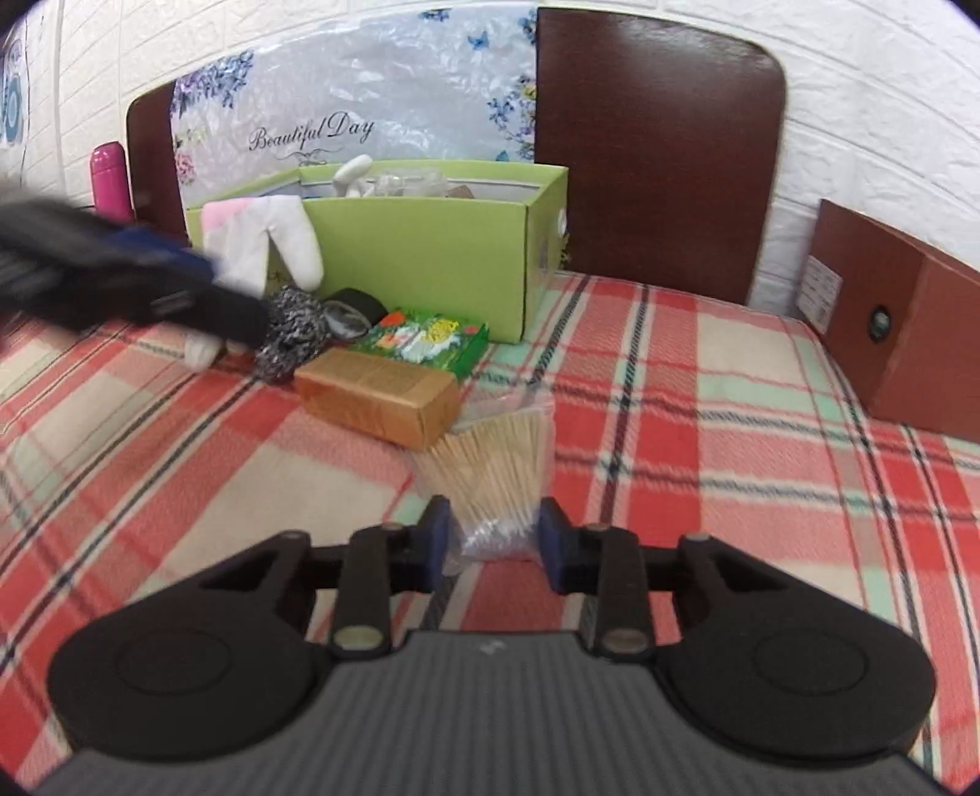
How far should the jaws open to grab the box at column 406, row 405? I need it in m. I'd say 0.037 metres.
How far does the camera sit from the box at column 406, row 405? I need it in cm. It's about 18.9 centimetres away.
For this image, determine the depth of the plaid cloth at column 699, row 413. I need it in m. It's about 0.224 metres away.
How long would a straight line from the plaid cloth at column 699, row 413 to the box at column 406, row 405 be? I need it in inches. About 5.9 inches apart.
